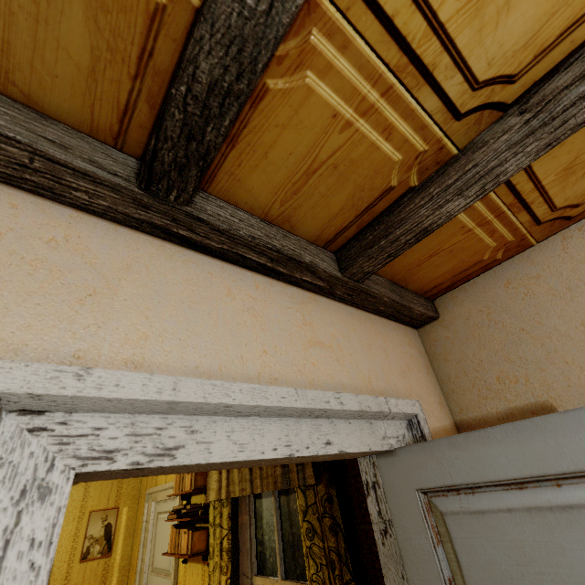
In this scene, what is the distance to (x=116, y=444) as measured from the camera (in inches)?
25.1

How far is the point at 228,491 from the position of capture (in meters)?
2.74

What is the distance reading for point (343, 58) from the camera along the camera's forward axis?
2.45ft

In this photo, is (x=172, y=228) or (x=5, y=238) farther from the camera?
(x=172, y=228)

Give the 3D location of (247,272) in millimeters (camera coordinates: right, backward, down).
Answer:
(-184, -1189, -80)

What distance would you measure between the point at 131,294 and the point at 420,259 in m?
1.31

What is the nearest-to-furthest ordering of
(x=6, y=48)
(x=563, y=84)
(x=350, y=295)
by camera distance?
(x=6, y=48)
(x=563, y=84)
(x=350, y=295)

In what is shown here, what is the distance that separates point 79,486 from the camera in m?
4.84

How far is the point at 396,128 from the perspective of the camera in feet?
3.00

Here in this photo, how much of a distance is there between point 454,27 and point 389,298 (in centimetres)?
107

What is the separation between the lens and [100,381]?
635 millimetres

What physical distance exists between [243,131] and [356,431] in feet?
3.60

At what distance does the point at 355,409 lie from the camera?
1.08m

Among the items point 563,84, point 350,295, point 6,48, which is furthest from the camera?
point 350,295

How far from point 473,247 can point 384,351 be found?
688mm

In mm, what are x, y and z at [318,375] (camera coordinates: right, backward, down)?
(102, -1142, 323)

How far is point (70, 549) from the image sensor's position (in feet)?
14.6

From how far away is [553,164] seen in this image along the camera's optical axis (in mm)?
1106

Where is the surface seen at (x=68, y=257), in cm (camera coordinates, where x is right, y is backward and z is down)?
(-60, -78, -9)

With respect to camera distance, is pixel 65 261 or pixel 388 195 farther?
pixel 388 195

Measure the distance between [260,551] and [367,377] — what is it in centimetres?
237

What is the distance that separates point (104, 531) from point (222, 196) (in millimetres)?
6280
